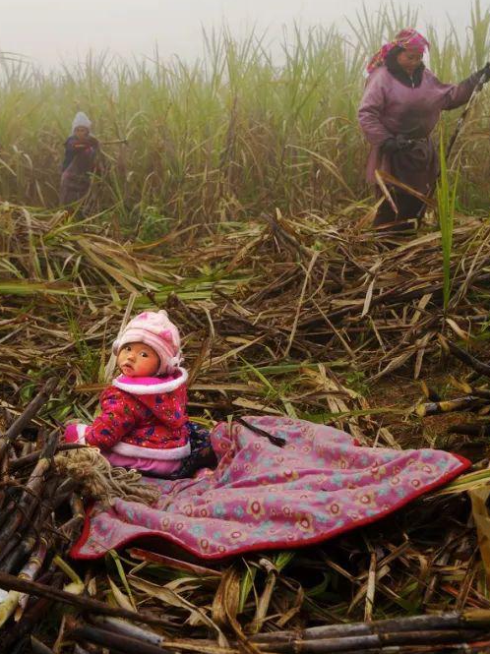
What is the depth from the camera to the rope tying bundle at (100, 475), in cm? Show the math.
Edges: (58, 451), (153, 504)
Actual size parallel to the image plane ≈ 27.4 cm
Size in the image = √((153 − 58)² + (504 − 451)²) = 109 px
Focal length ≈ 760 px
Depth = focal length × actual size / size in the image = 760 × 27.4 / 109 = 191.0 cm
